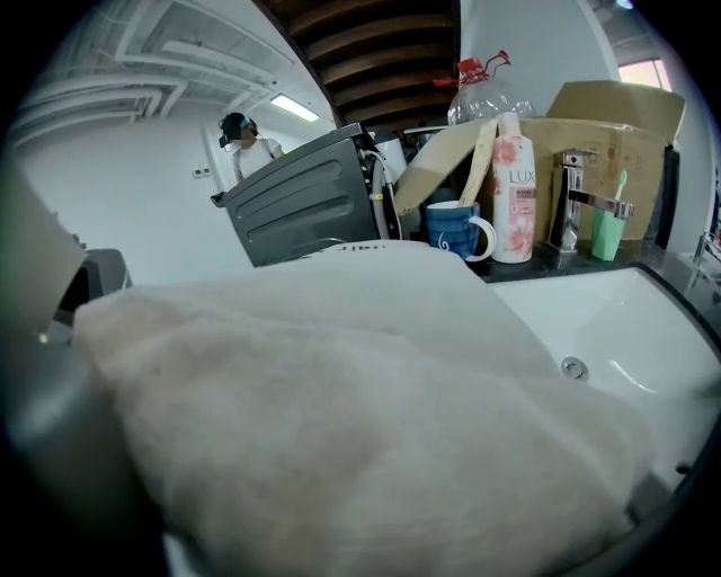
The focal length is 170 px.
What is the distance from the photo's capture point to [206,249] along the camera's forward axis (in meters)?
1.420

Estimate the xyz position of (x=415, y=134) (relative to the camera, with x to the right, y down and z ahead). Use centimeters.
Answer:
(23.3, -65.8, 58.3)

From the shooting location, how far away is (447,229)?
0.664 ft

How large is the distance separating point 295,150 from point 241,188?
0.779 feet

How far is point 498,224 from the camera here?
0.649ft

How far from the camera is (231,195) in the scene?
459mm

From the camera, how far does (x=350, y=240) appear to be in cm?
46.4

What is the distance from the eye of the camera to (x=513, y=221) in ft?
0.590

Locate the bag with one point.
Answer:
(371, 394)

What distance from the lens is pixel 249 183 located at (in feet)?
1.395

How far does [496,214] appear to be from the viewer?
196 mm

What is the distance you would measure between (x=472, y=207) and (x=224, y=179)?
2532 millimetres

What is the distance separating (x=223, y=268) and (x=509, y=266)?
224.3 cm

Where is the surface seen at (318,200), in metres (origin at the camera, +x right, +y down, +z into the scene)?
(-0.115, -0.225, 0.415)

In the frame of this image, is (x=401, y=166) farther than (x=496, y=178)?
Yes

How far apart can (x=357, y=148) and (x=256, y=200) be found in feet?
1.134

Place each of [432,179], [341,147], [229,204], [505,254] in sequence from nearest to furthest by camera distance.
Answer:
[505,254] < [432,179] < [341,147] < [229,204]

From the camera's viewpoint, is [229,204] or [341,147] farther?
[229,204]
